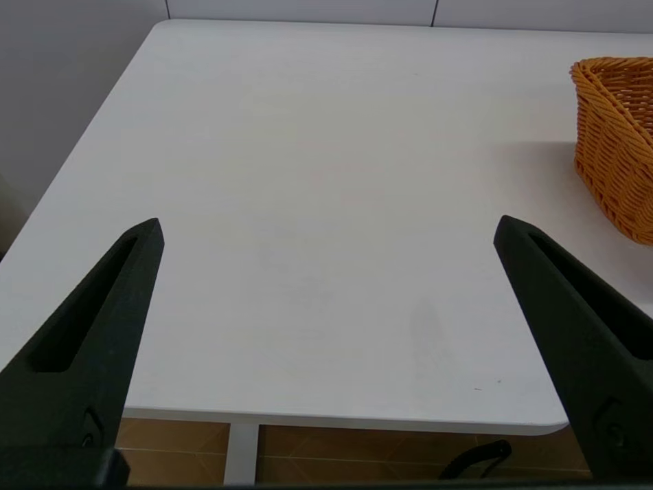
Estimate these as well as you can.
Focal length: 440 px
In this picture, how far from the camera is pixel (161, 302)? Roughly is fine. The camera is 32 centimeters from pixel (161, 302).
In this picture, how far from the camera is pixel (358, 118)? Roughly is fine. The camera is 49 centimeters from pixel (358, 118).
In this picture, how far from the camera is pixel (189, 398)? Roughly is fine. The camera is 27 centimeters from pixel (189, 398).
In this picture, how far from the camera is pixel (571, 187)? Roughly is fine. The camera is 44 centimeters from pixel (571, 187).
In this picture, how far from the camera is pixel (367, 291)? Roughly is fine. The camera is 34 centimeters from pixel (367, 291).
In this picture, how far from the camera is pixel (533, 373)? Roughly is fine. The camera is 30 centimeters from pixel (533, 373).
